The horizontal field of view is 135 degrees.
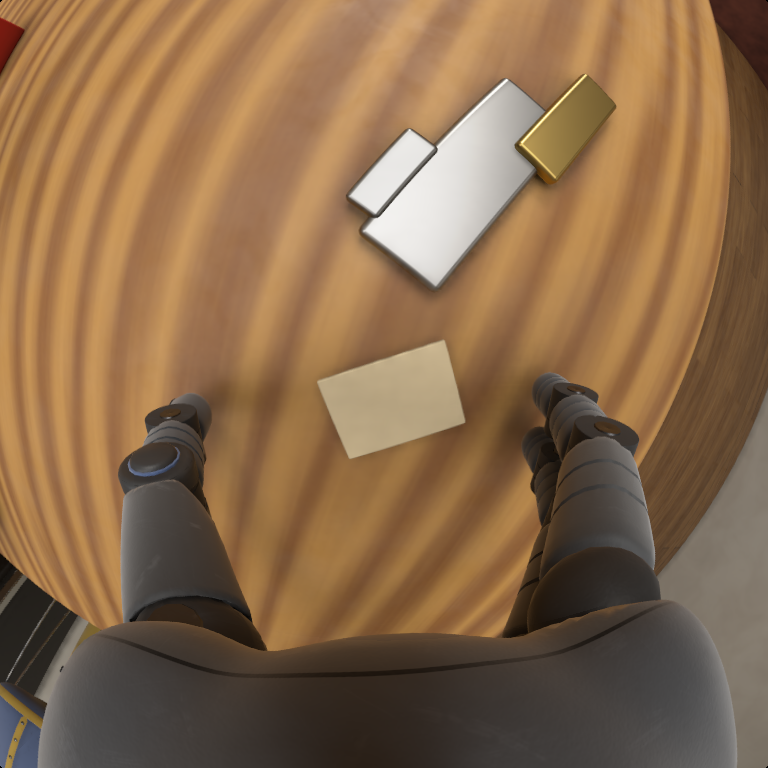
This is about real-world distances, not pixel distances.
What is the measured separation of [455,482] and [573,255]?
15.5 cm

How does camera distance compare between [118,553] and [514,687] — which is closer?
[514,687]

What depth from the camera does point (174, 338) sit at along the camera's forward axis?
6.20 inches

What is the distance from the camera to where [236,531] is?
0.20 m

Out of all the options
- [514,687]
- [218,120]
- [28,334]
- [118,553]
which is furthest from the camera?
[118,553]

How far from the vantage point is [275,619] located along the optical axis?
24.4 cm

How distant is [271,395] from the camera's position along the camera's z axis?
172mm

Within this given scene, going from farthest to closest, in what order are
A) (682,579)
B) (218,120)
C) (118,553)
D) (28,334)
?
(682,579) > (118,553) > (28,334) > (218,120)

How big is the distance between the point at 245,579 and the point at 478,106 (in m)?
0.36

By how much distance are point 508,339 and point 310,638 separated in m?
0.33

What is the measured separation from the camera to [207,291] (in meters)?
0.15

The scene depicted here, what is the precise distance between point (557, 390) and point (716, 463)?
9.603 ft

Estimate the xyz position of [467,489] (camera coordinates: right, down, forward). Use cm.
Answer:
(5.4, 6.8, 20.0)

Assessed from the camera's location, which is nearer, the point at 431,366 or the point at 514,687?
the point at 514,687

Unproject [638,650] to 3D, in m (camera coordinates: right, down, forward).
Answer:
(0.029, 0.031, 0.020)

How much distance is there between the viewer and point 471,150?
5.04 inches

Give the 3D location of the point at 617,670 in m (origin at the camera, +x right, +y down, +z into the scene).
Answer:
(0.026, 0.031, 0.019)

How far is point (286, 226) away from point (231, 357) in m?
0.07

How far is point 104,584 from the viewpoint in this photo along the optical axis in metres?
0.23

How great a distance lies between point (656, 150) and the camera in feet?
0.42

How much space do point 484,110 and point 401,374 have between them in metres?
0.15

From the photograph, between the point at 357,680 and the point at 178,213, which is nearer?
the point at 357,680

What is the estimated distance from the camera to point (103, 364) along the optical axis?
158mm
